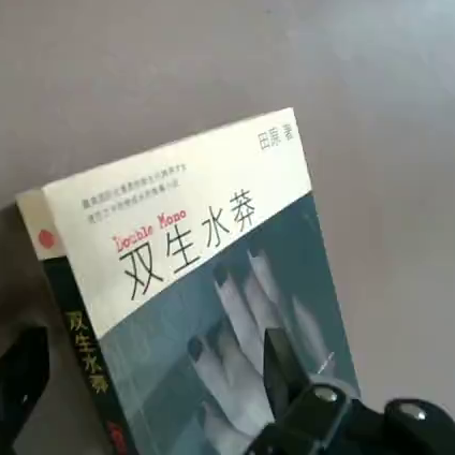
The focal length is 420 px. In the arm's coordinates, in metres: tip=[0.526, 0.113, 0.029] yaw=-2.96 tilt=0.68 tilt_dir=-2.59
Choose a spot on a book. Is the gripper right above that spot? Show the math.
Book: pixel (200, 295)
Going straight down, the gripper lands at: (158, 338)
Gap right in the image ≈ 0.020 m
Gap up in the image ≈ 0.015 m
Image right, in the arm's axes = (cos(yaw), sin(yaw)) = (cos(-2.96), sin(-2.96)) = (-0.984, -0.181)
Image up, in the arm's axes = (-sin(yaw), cos(yaw)) = (0.181, -0.984)
Move = gap right × image right + gap up × image up = 0.020 × (-0.984, -0.181) + 0.015 × (0.181, -0.984) = (-0.017, -0.018) m
New position = tip + move = (0.526, 0.113) + (-0.017, -0.018) = (0.509, 0.095) m
Distance to move = √((-0.017)² + (-0.018)²) = 0.025 m
Lined up (within 0.02 m)? 0.025 ≥ 0.02, so no
